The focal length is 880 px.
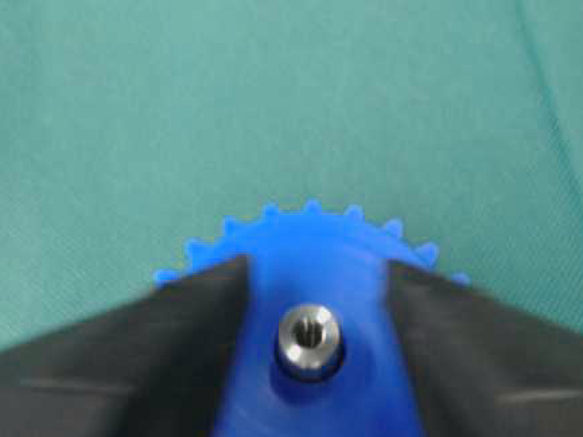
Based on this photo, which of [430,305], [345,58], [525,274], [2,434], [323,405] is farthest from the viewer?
[345,58]

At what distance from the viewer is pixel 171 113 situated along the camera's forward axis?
0.817 ft

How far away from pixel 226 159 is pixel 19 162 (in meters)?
0.057

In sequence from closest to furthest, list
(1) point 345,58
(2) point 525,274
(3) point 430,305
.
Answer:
(3) point 430,305, (2) point 525,274, (1) point 345,58

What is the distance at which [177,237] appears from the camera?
0.757 feet

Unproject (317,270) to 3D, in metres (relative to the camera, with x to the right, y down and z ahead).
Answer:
(0.005, 0.011, 0.175)

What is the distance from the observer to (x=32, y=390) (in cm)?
9.6

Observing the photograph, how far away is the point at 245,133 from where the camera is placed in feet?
0.805

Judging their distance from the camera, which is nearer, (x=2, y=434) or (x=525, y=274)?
(x=2, y=434)

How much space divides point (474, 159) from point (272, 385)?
10.5 centimetres

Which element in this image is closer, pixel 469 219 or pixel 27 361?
pixel 27 361

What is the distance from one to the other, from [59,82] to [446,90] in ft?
0.363

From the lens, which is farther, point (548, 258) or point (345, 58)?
point (345, 58)

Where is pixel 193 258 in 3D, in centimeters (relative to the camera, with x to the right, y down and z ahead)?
(-2.1, 0.9, 18.7)

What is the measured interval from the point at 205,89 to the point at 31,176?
5.4 centimetres

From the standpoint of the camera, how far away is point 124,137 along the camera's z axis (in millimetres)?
245

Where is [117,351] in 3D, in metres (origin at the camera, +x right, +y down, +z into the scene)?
(-0.021, 0.016, 0.108)

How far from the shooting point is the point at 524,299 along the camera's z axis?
8.68 inches

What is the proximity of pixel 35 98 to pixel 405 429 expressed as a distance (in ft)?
0.491

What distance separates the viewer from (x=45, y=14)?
0.873ft

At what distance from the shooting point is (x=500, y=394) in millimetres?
111

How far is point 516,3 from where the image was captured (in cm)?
26.6
